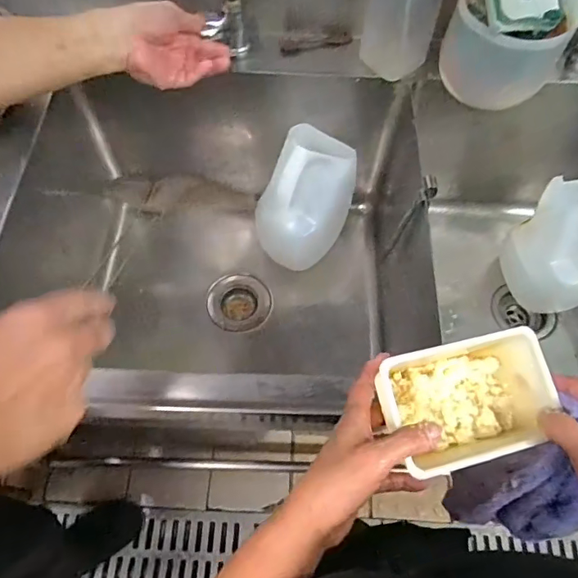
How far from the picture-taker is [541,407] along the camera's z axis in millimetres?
395

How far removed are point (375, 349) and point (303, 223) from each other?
0.812 feet

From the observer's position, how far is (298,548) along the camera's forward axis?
31.4 cm

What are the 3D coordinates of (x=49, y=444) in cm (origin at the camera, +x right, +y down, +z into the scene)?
(-15.2, 9.9, 30.6)

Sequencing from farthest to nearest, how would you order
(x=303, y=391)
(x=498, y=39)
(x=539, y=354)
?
(x=498, y=39), (x=303, y=391), (x=539, y=354)

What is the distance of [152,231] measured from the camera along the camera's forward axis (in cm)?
105.7

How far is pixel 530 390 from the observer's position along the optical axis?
0.404 m

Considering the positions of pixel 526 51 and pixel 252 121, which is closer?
pixel 526 51

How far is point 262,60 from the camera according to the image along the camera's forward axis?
0.772 metres

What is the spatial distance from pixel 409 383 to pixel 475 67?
1.507ft

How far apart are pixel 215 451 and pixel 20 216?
83.5 cm

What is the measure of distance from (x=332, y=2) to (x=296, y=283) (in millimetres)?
497

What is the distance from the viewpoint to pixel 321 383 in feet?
1.644

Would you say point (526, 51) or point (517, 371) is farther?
point (526, 51)

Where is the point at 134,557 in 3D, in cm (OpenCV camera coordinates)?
(-37.3, 64.8, 116.2)

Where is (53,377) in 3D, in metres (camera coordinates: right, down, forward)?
(-0.151, 0.057, 0.308)

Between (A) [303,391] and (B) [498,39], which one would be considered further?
(B) [498,39]

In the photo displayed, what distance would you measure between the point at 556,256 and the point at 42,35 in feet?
2.447

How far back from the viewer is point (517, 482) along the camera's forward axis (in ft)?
1.252

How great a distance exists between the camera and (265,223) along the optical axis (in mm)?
803

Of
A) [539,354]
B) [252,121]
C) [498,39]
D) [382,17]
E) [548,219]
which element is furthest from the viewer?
[252,121]

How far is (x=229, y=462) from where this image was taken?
125.0 cm

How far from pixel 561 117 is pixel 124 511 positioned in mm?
1254
